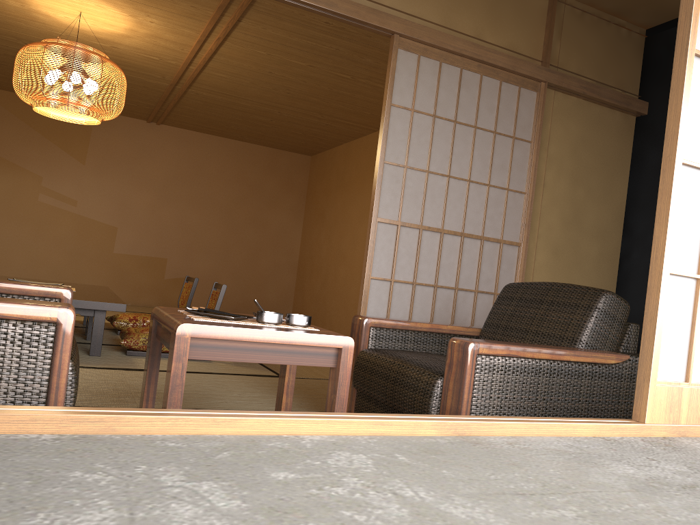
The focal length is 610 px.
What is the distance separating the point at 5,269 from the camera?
7551 millimetres

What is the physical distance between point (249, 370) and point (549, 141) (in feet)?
7.86

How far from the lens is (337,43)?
471 centimetres

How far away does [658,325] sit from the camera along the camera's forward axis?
153cm

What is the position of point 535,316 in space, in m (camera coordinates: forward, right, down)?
(2.54, 0.78, 0.18)

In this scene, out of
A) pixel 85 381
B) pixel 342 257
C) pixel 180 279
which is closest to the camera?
pixel 85 381

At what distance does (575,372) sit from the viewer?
2088 millimetres

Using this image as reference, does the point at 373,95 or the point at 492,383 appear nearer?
the point at 492,383

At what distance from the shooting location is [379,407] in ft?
7.79

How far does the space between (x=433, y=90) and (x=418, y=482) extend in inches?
150

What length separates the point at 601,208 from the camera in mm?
3769

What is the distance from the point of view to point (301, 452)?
101 centimetres

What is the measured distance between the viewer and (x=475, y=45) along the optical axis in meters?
3.23

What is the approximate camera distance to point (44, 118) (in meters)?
7.67

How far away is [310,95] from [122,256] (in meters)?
3.66

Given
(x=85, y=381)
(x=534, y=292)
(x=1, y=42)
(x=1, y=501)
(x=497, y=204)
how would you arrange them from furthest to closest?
(x=1, y=42) > (x=497, y=204) > (x=85, y=381) > (x=534, y=292) > (x=1, y=501)

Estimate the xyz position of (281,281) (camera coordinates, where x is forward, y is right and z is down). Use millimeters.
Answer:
(9083, -1019, 110)

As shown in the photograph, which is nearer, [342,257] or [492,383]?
[492,383]

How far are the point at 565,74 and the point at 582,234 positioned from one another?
0.95m

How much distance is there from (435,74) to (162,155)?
205 inches

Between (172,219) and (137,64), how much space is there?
287cm

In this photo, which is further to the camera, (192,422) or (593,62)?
(593,62)

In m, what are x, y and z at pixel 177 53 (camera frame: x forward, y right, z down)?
(5.39, -1.53, -1.96)
